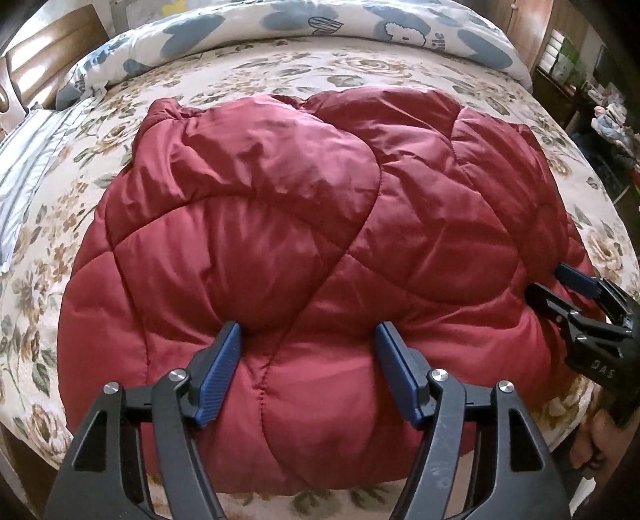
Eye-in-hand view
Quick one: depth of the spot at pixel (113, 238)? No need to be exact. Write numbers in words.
Twelve centimetres.
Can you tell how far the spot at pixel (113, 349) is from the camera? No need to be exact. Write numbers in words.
Nine centimetres.
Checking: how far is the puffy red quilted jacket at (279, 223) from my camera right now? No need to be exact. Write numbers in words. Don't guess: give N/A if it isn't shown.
Twelve centimetres.
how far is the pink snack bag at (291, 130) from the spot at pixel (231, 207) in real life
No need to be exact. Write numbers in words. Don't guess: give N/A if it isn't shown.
N/A
